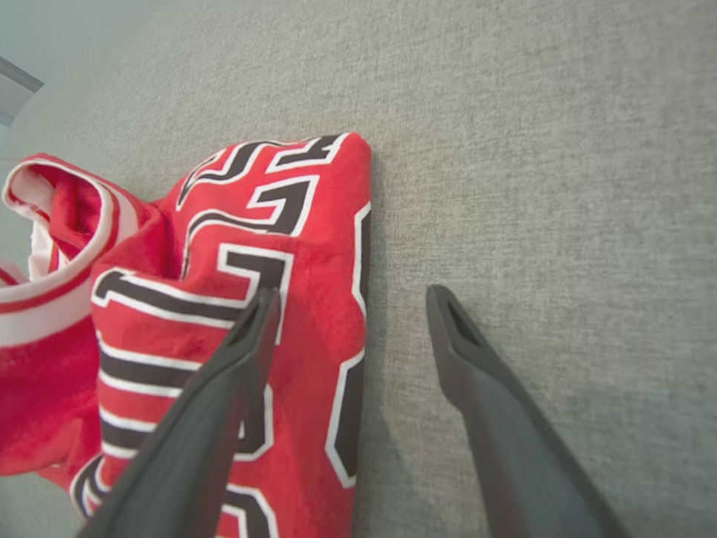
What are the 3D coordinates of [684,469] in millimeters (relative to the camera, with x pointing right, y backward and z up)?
(72, -81, -44)

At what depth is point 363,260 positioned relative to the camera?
4.64 inches

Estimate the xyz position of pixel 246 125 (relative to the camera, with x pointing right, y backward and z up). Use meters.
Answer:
(-0.053, -0.172, 0.068)

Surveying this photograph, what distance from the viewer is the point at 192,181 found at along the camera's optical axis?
15.2 cm

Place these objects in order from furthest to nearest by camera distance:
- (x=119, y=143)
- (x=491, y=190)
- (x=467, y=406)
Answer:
(x=119, y=143)
(x=491, y=190)
(x=467, y=406)

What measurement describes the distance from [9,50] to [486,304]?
99.8cm

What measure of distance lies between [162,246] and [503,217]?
0.126 meters

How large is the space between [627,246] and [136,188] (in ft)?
0.764

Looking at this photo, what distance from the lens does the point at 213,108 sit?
18.9 centimetres

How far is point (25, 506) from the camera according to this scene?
7.79 inches

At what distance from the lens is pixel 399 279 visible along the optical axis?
0.120m

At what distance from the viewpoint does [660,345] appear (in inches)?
3.45

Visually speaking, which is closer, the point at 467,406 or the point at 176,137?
the point at 467,406

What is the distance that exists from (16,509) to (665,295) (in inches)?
13.06

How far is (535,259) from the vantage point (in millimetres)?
104

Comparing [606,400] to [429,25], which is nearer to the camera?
[606,400]

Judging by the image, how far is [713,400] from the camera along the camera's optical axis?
8.2 cm

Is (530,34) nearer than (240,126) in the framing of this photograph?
Yes

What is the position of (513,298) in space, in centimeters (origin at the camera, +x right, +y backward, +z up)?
(4.3, -10.4, -0.8)

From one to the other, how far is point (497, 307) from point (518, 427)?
1.74 inches

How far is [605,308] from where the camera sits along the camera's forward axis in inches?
3.70

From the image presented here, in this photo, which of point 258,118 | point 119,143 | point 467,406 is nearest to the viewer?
point 467,406

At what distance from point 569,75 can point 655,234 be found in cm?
5.3
